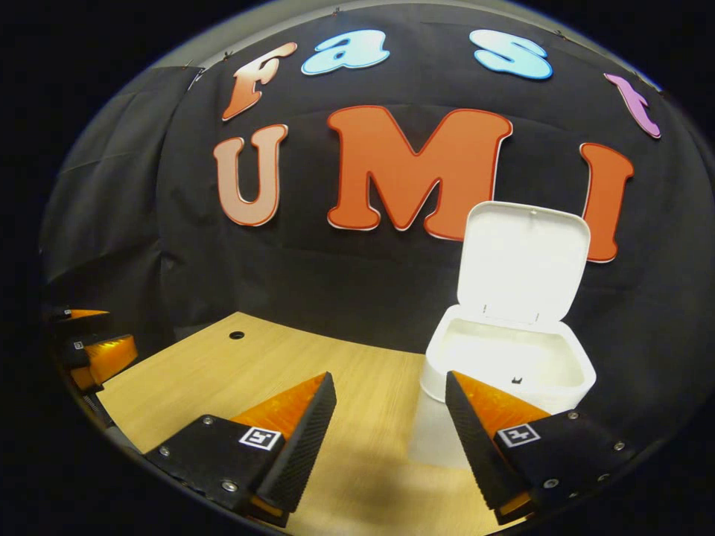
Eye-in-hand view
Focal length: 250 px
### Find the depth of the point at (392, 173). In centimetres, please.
43.7 centimetres

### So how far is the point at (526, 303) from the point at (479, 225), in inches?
6.1 inches

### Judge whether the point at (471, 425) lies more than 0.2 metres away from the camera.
no

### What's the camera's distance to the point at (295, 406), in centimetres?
10.0 centimetres

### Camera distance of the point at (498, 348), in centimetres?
32.1 centimetres

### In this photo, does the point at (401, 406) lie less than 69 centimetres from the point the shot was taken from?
yes

